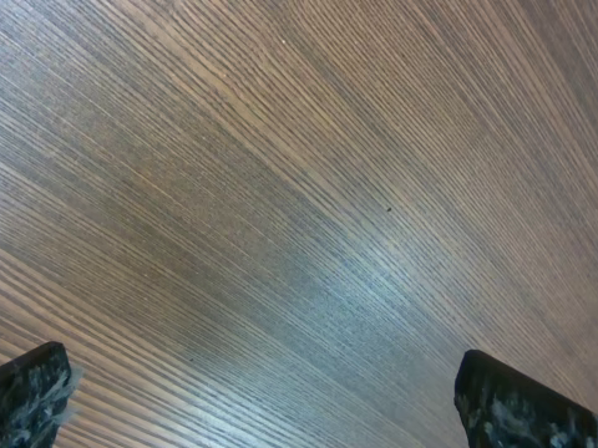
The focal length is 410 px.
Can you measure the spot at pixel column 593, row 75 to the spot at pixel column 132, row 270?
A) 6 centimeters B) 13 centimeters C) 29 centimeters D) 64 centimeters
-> C
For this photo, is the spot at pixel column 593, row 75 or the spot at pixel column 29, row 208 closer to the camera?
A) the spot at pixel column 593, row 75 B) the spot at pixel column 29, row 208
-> B
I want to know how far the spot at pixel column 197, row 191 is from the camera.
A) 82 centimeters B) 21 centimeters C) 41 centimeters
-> B
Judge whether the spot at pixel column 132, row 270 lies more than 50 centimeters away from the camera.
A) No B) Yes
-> A
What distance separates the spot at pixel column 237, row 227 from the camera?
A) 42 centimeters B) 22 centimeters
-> B
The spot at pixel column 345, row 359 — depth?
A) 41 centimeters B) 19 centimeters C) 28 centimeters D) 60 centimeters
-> C
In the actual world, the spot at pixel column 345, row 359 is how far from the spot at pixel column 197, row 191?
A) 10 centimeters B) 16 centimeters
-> B
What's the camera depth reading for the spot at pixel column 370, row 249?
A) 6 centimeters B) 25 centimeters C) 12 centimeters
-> B
